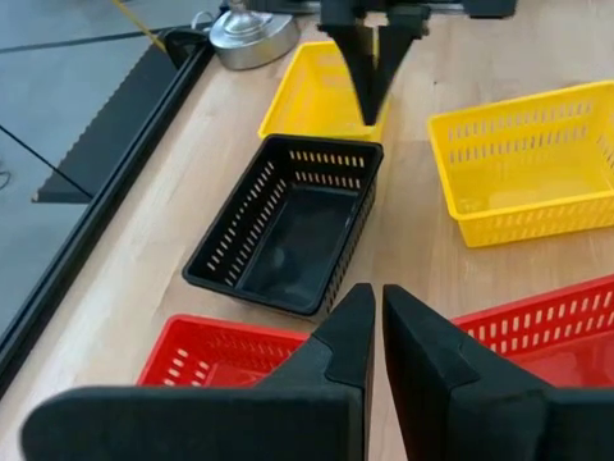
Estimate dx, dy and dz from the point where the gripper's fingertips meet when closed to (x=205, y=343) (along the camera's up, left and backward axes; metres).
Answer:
(-0.061, 0.090, -0.192)

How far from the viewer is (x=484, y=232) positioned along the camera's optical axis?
0.294 meters

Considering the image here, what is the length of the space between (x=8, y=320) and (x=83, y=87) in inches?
58.97

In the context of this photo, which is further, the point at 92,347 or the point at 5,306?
the point at 5,306

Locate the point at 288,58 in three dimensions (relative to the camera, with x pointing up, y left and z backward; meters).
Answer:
(0.235, 0.024, -0.571)

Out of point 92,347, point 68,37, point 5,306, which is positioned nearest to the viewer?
point 92,347

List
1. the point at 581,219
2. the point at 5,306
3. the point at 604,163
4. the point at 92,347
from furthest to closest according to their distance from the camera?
1. the point at 5,306
2. the point at 92,347
3. the point at 604,163
4. the point at 581,219

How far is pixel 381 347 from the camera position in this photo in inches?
11.68

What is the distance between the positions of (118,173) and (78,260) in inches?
4.37

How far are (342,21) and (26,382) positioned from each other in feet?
1.299

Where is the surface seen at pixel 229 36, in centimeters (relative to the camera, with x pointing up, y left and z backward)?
(26.3, 10.4, -57.3)

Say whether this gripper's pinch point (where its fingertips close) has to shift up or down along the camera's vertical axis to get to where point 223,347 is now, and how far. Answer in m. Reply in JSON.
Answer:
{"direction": "down", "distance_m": 0.063}

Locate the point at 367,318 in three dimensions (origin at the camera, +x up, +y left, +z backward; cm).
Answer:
(-1.8, -1.2, -8.2)

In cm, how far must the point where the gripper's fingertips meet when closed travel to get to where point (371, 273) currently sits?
23.3

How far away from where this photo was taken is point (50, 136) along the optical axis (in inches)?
90.18

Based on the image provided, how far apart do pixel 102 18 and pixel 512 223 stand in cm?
360.8

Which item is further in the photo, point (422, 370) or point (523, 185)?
point (523, 185)

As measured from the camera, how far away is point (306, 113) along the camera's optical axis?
1.509 ft

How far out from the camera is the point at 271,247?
15.09 inches

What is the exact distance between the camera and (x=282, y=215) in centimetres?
40.0

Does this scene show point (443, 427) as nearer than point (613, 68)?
Yes

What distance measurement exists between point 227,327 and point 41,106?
280.3 centimetres

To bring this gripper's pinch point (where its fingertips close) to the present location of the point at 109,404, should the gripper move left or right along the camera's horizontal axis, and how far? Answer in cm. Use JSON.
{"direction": "left", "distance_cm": 3.6}

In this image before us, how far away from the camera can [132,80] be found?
2.428m

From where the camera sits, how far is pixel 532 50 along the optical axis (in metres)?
0.441

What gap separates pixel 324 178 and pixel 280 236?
68mm

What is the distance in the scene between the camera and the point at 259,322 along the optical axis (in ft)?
1.124
